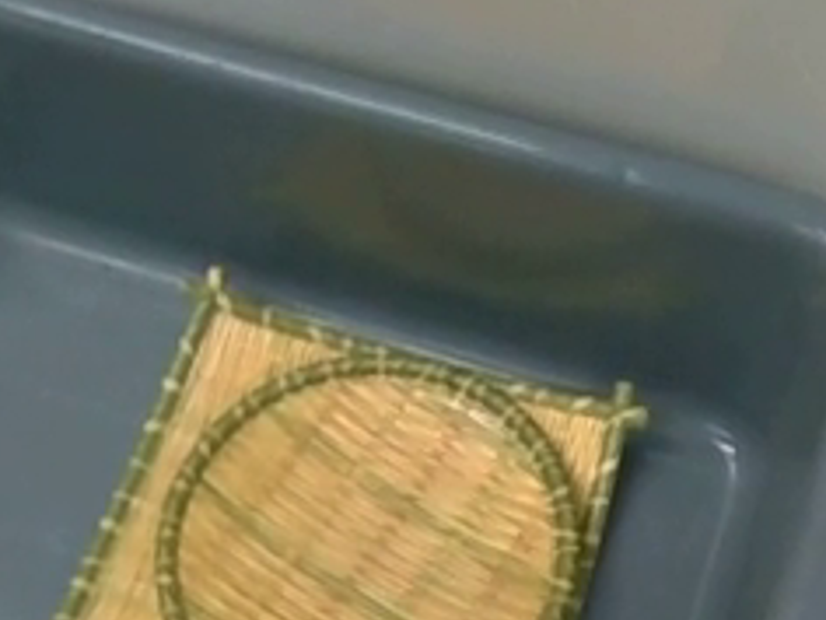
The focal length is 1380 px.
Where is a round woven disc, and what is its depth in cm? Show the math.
Location: (369, 534)
Endpoints: (159, 555), (579, 555)
Size in pixels = 579 - 159 = 420 px
Actual size: about 17.6 cm
Distance from the camera = focal length * actual size / size in pixels = 1380 * 17.6 / 420 = 57.8 cm
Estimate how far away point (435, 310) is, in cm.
62.2
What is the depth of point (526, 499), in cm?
58.5
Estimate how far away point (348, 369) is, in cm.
61.1
